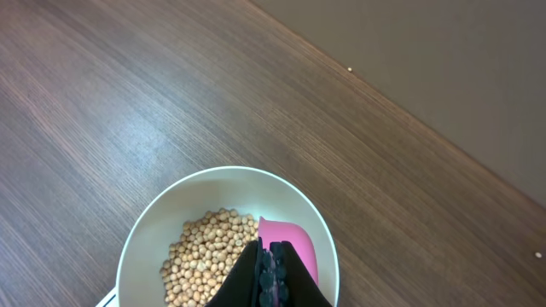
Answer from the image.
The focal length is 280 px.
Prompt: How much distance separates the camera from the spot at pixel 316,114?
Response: ~40.4 cm.

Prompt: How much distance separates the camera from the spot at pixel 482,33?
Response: ~29.2 cm.

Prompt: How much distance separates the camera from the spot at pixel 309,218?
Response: ~24.4 cm.

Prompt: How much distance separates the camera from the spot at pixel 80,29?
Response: ~42.4 cm.

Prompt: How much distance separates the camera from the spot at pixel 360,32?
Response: ~38.8 cm.

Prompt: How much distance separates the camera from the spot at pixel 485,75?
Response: ~31.6 cm.

